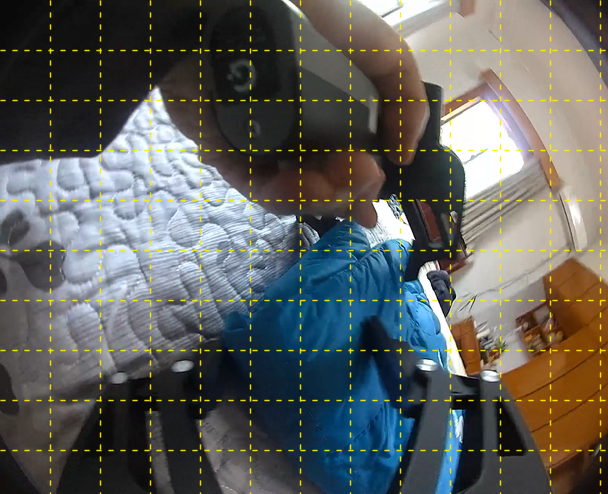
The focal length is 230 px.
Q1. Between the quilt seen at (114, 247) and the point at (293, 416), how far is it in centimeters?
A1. Approximately 10.9 cm.

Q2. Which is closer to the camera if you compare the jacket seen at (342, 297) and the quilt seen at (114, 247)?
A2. The quilt is nearer.

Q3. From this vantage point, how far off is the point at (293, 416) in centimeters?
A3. The camera is 8.6 cm from the point at (293, 416).

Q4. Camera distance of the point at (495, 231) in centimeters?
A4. I'd estimate 207.6 cm.

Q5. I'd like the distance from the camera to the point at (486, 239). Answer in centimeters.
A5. 215.9 cm, roughly.

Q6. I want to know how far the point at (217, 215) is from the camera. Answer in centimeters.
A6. Somewhere near 13.4 cm.

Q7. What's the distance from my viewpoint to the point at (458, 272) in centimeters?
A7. About 241.9 cm from the camera.

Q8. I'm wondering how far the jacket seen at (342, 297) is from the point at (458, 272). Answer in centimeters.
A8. It's about 298.5 cm.

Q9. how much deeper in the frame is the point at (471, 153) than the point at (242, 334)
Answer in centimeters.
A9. by 196.2 cm

